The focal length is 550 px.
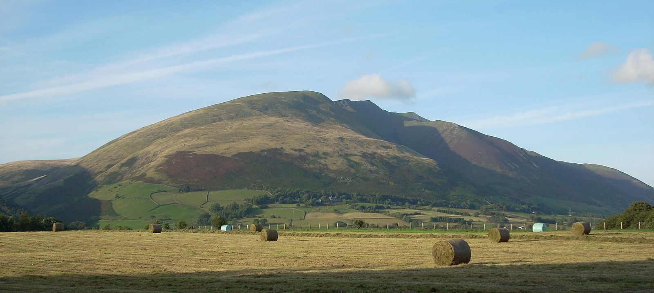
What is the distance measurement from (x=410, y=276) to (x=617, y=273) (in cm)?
820

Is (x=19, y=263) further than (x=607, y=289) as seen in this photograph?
Yes

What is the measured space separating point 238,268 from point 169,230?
162 ft

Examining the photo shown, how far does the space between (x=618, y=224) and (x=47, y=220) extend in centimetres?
6784

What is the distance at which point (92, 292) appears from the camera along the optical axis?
701 inches

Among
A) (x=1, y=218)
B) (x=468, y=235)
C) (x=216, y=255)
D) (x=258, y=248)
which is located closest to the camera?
(x=216, y=255)

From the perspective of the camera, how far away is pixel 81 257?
29297 mm

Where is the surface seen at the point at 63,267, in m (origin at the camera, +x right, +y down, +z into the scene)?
(-11.94, 5.48, 24.94)

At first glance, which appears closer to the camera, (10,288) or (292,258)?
(10,288)

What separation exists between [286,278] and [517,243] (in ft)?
77.4

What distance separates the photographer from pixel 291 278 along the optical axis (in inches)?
814

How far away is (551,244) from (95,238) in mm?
36560

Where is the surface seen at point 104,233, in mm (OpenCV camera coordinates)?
(-24153, 9399, 59719)

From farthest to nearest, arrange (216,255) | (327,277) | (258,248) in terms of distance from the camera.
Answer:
1. (258,248)
2. (216,255)
3. (327,277)

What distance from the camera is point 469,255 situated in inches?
1062

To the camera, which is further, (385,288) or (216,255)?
(216,255)

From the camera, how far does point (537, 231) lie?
60.5 m

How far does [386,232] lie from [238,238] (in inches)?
608

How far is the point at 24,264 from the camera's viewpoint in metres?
25.8

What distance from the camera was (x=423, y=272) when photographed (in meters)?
22.7

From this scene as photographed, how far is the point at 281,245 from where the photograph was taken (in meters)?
40.6

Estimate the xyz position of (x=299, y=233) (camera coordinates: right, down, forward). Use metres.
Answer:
(-2.90, 9.16, 57.66)

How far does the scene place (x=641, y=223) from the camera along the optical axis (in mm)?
53406
